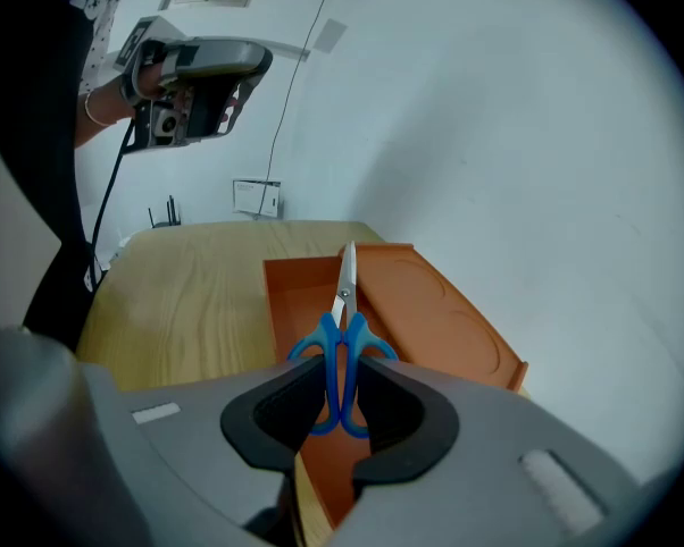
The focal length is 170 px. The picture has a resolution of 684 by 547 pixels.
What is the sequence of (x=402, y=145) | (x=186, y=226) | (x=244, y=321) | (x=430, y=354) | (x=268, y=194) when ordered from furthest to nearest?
(x=268, y=194) → (x=402, y=145) → (x=186, y=226) → (x=244, y=321) → (x=430, y=354)

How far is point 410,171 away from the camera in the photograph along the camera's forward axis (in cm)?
35.7

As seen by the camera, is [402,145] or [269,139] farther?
[269,139]

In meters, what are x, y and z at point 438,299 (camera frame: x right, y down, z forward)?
(0.123, 0.033, 0.202)

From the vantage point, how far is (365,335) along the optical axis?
0.369ft

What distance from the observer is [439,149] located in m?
0.285

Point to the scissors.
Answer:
(342, 328)

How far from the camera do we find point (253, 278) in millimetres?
239

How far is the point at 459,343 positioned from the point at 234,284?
29.5 centimetres

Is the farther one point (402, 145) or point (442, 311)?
point (402, 145)

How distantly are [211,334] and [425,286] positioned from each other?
0.268 metres

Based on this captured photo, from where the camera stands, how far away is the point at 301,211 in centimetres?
92.7

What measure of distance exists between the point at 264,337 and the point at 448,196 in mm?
393

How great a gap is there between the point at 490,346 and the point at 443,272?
19.4cm

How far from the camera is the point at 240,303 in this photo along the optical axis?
0.654 feet

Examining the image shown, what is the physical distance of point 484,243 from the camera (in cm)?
24.9

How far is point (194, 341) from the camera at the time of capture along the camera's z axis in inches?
5.68

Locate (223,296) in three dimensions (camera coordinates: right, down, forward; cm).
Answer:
(-15.7, 3.1, 19.9)
